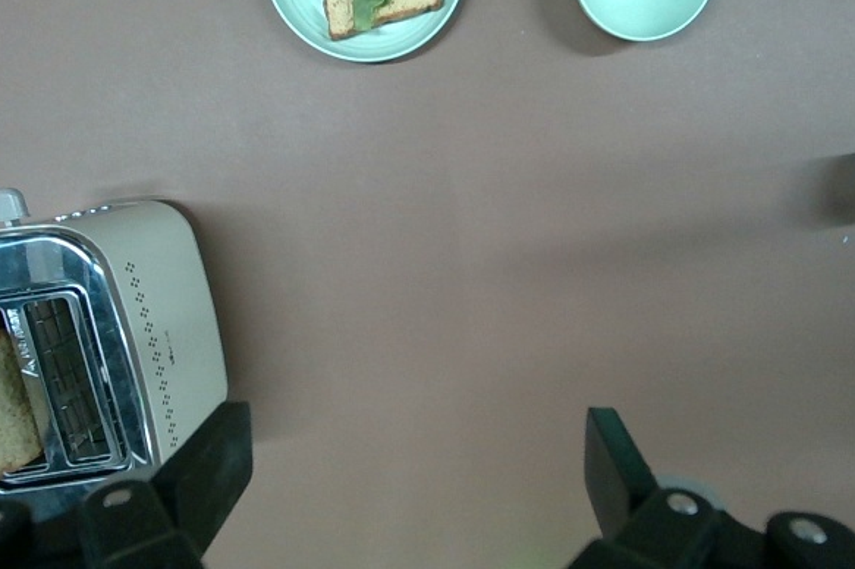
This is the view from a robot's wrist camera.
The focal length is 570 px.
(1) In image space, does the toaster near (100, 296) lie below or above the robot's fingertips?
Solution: The toaster near (100, 296) appears above the robot's fingertips in the photo.
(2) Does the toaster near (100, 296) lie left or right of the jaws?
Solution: Hmm, left.
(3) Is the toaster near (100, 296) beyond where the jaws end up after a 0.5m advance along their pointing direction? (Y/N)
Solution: N
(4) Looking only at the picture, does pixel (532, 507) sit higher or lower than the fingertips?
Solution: In the picture, pixel (532, 507) appears lower than the fingertips.
